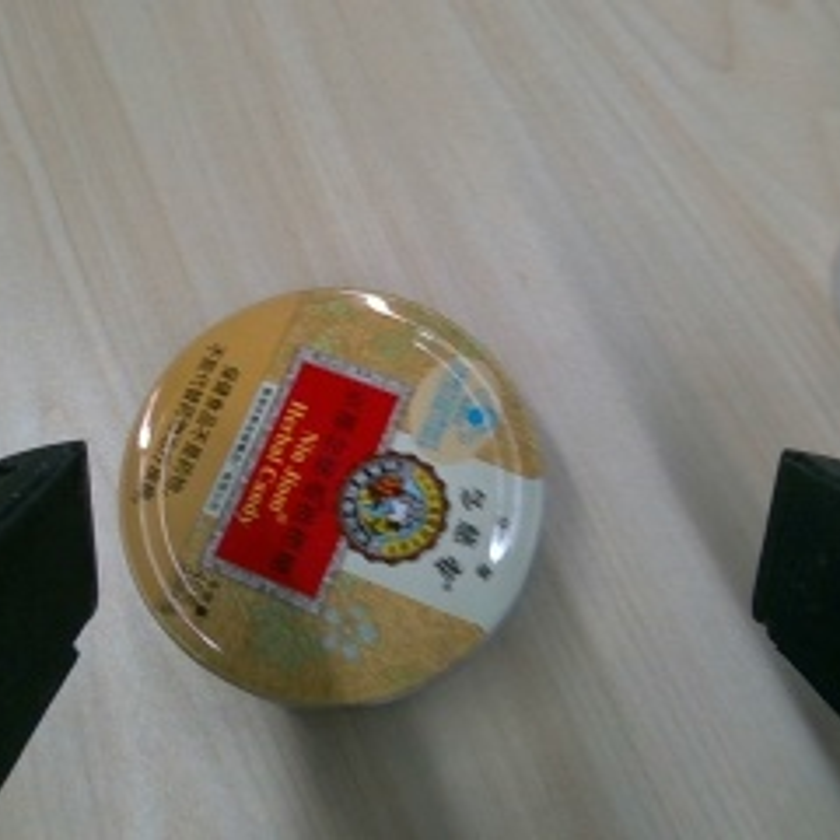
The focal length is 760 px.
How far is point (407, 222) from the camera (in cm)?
16.5
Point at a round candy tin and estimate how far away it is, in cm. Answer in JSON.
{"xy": [330, 488], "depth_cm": 12.4}
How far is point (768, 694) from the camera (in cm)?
13.3
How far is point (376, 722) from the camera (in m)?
0.135
